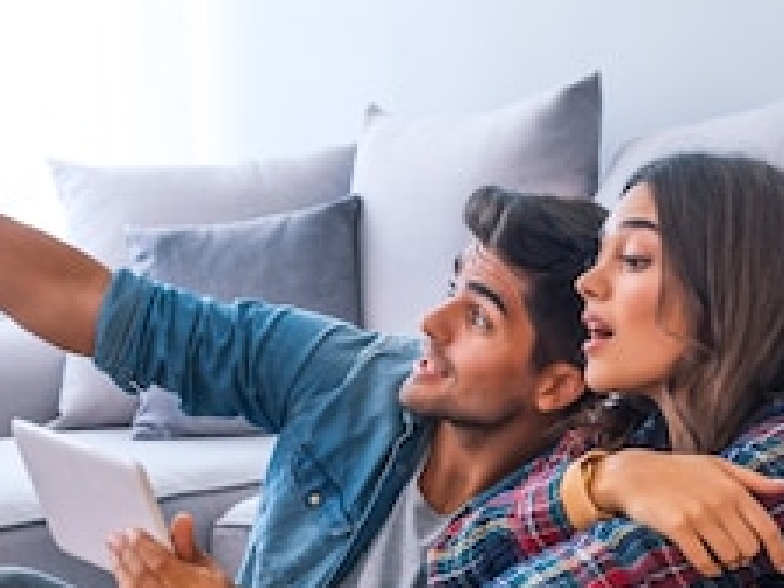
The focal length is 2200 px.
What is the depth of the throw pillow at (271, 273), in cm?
279.9
